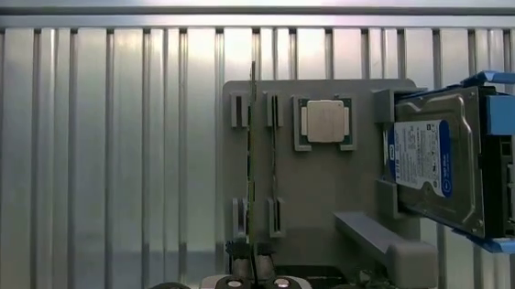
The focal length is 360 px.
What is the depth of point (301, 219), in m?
0.377
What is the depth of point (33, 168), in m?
0.384
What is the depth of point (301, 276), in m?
0.331
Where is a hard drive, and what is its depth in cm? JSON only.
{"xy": [449, 137], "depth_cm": 26.6}
